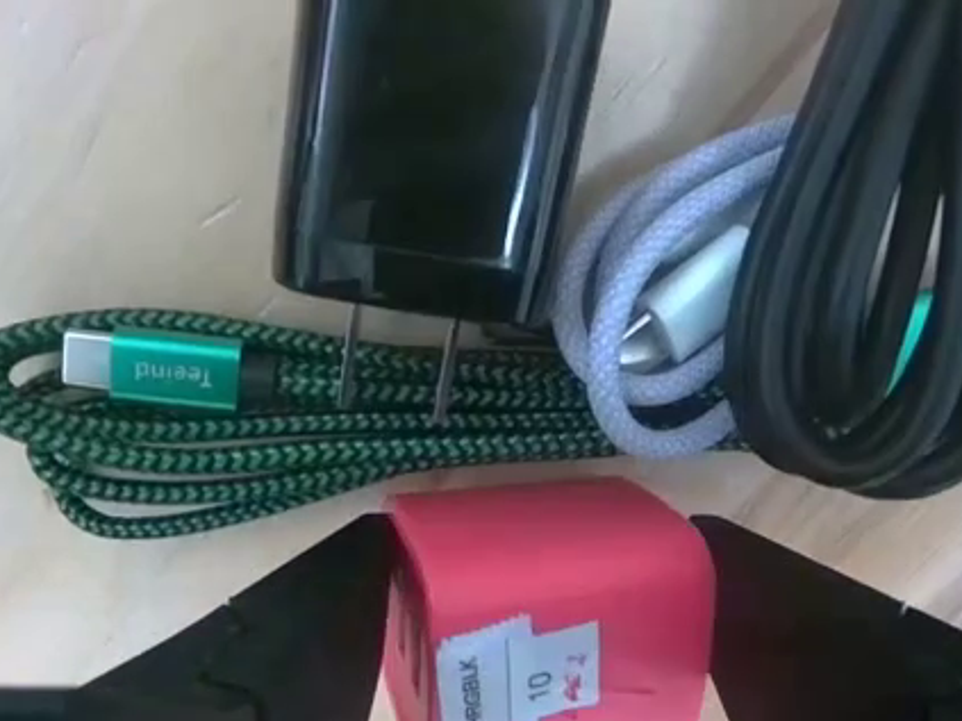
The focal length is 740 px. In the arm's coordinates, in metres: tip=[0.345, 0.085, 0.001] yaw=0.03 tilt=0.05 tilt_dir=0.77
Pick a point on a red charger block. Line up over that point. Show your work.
Red charger block: at (535, 615)
Spot straight below the gripper: (543, 542)
Offset right in the picture ~ -0.003 m
Offset up in the picture ~ -0.001 m
Picture right, in the arm's axes = (cos(yaw), sin(yaw)) = (cos(0.03), sin(0.03)) = (1.000, 0.030)
Picture up, in the arm's axes = (-sin(yaw), cos(yaw)) = (-0.030, 1.000)
Move = offset right * picture right + offset up * picture up = -0.003 * (1.000, 0.030) + (-0.001) * (-0.030, 1.000) = (-0.003, -0.001) m
Goal = tip + move = (0.345, 0.085) + (-0.003, -0.001) = (0.342, 0.084) m
Length of the move = sqrt((-0.003)**2 + (-0.001)**2) = 0.003 m
Lined up already (within 0.02 m)? 0.003 < 0.02, so yes
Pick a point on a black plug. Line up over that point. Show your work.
Black plug: at (433, 137)
Spot straight below the gripper: (543, 542)
Offset right in the picture ~ -0.014 m
Offset up in the picture ~ 0.055 m
Picture right, in the arm's axes = (cos(yaw), sin(yaw)) = (cos(0.03), sin(0.03)) = (1.000, 0.030)
Picture up, in the arm's axes = (-sin(yaw), cos(yaw)) = (-0.030, 1.000)
Move = offset right * picture right + offset up * picture up = -0.014 * (1.000, 0.030) + 0.055 * (-0.030, 1.000) = (-0.016, 0.055) m
Goal = tip + move = (0.345, 0.085) + (-0.016, 0.055) = (0.329, 0.140) m
Length of the move = sqrt((-0.016)**2 + 0.055**2) = 0.057 m
Lined up already (within 0.02 m)? 0.057 >= 0.02, so no
